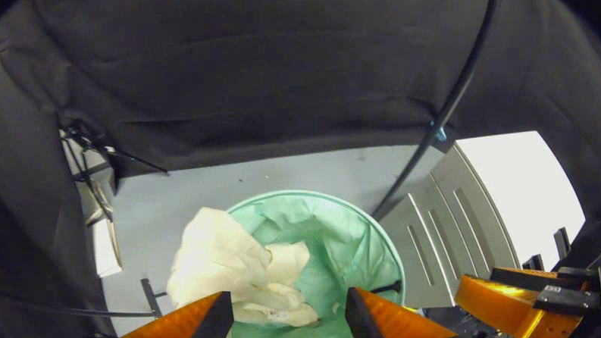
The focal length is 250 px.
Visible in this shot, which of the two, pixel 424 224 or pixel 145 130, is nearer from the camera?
pixel 424 224

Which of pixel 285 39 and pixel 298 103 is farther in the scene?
pixel 298 103

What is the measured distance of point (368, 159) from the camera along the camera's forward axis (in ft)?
3.658

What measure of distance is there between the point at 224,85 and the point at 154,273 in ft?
2.582

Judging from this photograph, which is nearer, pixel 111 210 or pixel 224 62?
pixel 224 62

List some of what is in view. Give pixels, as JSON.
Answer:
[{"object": "cream garment", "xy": [228, 270]}]

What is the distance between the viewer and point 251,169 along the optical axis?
1026 millimetres

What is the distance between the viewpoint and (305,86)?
786 mm

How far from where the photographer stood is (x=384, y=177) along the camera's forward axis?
106.1 cm

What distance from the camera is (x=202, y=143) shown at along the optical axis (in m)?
0.922

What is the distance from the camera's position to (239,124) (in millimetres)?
885

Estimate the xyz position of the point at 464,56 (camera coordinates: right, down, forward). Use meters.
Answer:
(0.604, -0.487, 0.648)

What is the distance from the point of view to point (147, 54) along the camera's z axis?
542 millimetres

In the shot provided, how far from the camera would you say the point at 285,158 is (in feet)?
3.545

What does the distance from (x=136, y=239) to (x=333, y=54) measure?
1.033 meters

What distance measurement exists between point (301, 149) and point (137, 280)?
90.8 centimetres

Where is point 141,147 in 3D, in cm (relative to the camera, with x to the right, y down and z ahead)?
(-64.3, -11.5, 83.2)

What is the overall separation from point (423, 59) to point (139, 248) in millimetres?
1298
